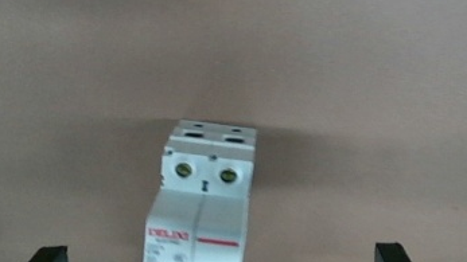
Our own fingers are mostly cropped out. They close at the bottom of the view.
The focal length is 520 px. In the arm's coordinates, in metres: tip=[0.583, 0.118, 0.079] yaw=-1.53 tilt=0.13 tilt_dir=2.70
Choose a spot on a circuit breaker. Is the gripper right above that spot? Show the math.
Circuit breaker: at (199, 229)
Spot straight below the gripper: (234, 187)
Gap right in the picture ≈ -0.011 m
Gap up in the picture ≈ -0.007 m
Picture right, in the arm's axes = (cos(yaw), sin(yaw)) = (cos(-1.53), sin(-1.53)) = (0.041, -0.999)
Picture up, in the arm's axes = (-sin(yaw), cos(yaw)) = (0.999, 0.041)
Move = gap right * picture right + gap up * picture up = -0.011 * (0.041, -0.999) + (-0.007) * (0.999, 0.041) = (-0.007, 0.011) m
Target = tip + move = (0.583, 0.118) + (-0.007, 0.011) = (0.576, 0.129) m
Length of the move = sqrt((-0.007)^2 + 0.011^2) = 0.013 m
Lined up (within 0.02 m)? 0.013 < 0.02, so yes
